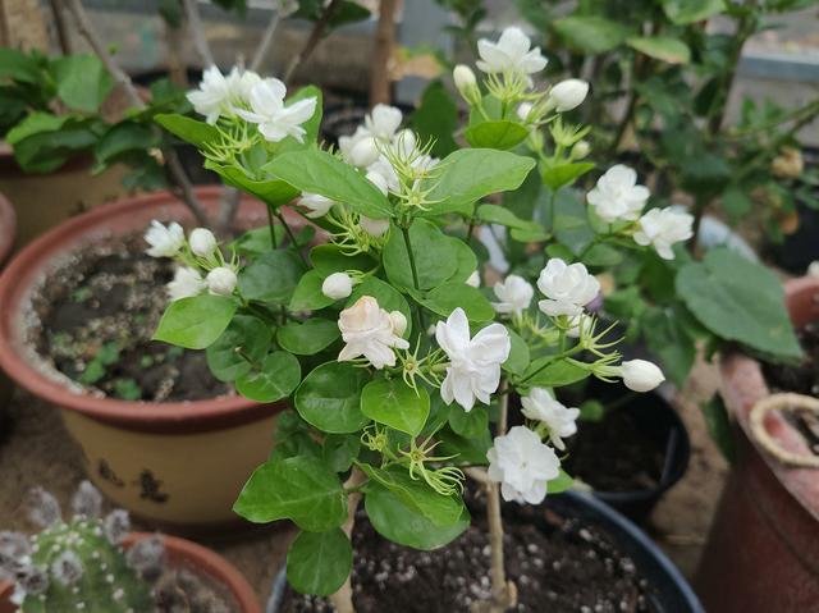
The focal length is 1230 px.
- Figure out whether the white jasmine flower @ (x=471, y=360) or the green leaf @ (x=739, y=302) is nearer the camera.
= white jasmine flower
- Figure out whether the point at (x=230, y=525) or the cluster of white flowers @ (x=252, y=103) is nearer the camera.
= cluster of white flowers @ (x=252, y=103)
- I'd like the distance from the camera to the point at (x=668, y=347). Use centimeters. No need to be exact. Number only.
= 81
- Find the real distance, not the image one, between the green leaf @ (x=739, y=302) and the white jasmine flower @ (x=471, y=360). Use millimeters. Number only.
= 342
